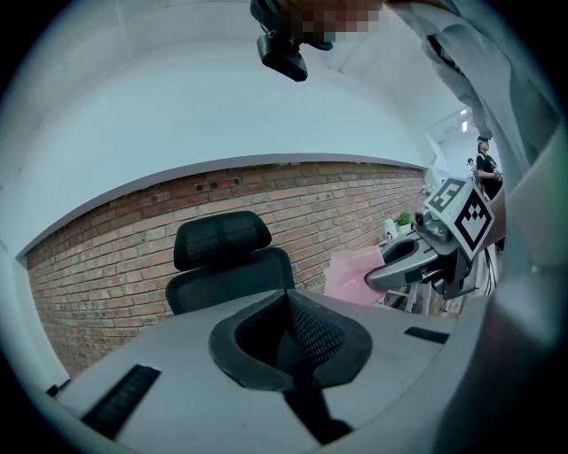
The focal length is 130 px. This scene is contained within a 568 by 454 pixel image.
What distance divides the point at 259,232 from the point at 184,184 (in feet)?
1.685

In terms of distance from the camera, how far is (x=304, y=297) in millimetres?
90

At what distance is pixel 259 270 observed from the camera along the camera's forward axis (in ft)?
1.921

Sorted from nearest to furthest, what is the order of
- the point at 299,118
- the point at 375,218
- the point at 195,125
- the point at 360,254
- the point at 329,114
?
the point at 360,254, the point at 195,125, the point at 299,118, the point at 329,114, the point at 375,218

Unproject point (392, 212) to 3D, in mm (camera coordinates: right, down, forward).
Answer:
(1113, -132, 1131)

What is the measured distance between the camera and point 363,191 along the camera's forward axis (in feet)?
3.342

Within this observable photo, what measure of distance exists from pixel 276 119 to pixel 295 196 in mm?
484

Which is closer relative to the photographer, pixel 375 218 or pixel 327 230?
pixel 327 230

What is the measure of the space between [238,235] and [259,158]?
410mm

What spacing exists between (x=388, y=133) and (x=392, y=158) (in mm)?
407

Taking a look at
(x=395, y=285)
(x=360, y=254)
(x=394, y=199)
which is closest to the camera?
(x=395, y=285)

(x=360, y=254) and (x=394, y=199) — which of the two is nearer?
(x=360, y=254)

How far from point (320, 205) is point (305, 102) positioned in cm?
78.0

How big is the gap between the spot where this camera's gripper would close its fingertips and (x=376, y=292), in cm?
14.0

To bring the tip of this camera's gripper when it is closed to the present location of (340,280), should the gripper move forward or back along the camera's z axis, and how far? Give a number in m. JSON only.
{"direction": "forward", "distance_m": 0.075}

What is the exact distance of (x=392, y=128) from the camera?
4.065ft

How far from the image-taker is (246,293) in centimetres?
52.2

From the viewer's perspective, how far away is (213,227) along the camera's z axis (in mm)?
485

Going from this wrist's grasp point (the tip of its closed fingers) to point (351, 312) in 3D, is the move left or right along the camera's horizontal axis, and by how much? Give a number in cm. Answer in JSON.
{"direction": "right", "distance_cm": 3.2}

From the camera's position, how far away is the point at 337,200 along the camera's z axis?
90.8 cm

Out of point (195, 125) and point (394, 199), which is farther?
point (394, 199)

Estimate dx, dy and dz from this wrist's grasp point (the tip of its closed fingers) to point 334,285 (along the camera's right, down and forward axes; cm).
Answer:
(7.0, 4.0, 7.7)

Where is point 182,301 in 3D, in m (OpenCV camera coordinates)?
(-0.389, 0.294, 0.402)

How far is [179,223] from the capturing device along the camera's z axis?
23.05 inches

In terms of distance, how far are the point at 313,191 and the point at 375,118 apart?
4.438ft

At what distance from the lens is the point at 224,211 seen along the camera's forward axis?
26.24 inches

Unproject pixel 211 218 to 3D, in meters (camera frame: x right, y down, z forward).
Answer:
(-0.292, -0.028, 0.508)
